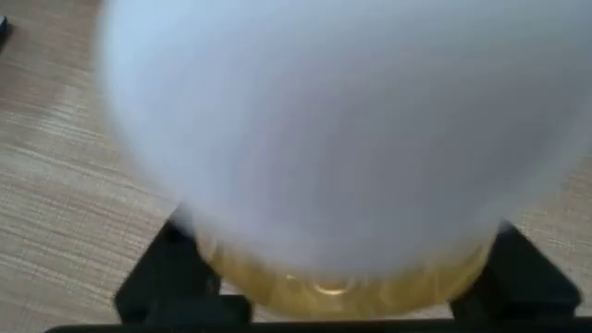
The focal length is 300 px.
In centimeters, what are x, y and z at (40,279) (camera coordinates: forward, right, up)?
(19.2, -16.2, -7.3)

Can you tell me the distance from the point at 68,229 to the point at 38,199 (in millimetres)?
34

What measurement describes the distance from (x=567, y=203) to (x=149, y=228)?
0.888 ft

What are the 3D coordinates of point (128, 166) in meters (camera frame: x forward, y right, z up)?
(0.214, -0.118, -0.001)

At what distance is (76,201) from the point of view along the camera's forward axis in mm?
208

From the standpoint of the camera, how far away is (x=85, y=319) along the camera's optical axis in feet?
0.603

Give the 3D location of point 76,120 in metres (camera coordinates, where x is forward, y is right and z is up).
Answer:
(0.228, -0.165, 0.034)

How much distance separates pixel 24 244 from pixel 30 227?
0.012 meters

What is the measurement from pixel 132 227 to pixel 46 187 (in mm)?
73

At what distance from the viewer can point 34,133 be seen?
0.226 meters

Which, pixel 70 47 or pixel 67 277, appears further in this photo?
pixel 70 47

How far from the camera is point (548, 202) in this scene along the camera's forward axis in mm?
193

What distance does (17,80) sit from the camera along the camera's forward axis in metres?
0.242

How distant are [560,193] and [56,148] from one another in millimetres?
349

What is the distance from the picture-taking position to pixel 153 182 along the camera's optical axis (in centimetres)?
20.9

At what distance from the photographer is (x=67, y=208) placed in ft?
0.677

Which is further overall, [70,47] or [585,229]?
[70,47]

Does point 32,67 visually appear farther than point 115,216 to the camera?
Yes

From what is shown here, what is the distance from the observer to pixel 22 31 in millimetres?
255

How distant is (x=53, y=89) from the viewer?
238 mm

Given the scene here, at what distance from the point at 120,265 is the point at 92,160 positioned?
79 millimetres
